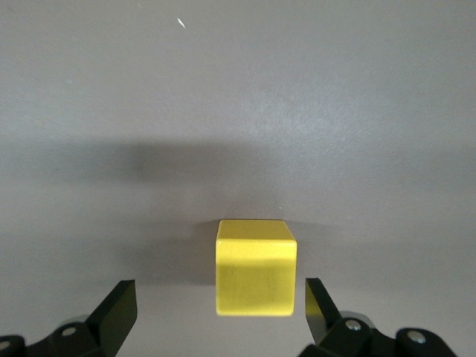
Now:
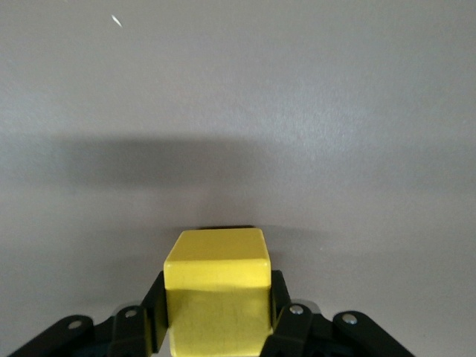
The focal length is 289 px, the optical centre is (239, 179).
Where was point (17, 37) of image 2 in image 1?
[99, 37]
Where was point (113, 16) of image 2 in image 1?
[179, 19]
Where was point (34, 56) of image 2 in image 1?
[112, 52]
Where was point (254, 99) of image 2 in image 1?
[296, 89]
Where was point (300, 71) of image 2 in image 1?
[335, 65]
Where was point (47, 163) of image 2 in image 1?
[119, 142]
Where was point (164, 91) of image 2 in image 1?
[220, 82]
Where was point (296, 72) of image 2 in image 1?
[331, 67]
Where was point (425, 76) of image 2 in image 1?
[441, 70]
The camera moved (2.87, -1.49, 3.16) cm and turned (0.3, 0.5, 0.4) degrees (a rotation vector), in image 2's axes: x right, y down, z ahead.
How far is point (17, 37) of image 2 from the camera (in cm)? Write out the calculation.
In image 1: (99, 37)
Lens distortion: small
Without the rotation = (99, 37) rotated by (-0.3, -0.5, -0.4) degrees = (95, 39)
Parallax in x = 95 - 17 = 78 px
Pixels from centre = 95 - 239 = -144 px
Depth = (focal length × move right - pixels from centre × move ahead) / parallax = (289 × 2.87 - (-144) × 3.16) / 78 = (829.43 - (-455.04)) / 78 = 1284.47 / 78 = 16.5 cm
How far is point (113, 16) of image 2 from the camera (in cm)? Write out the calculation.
In image 1: (179, 19)
Lens distortion: small
Without the rotation = (179, 19) rotated by (-0.3, -0.5, -0.4) degrees = (175, 21)
Parallax in x = 175 - 113 = 62 px
Pixels from centre = 175 - 239 = -64 px
Depth = (focal length × move right - pixels from centre × move ahead) / parallax = (289 × 2.87 - (-64) × 3.16) / 62 = (829.43 - (-202.24)) / 62 = 1031.67 / 62 = 16.6 cm
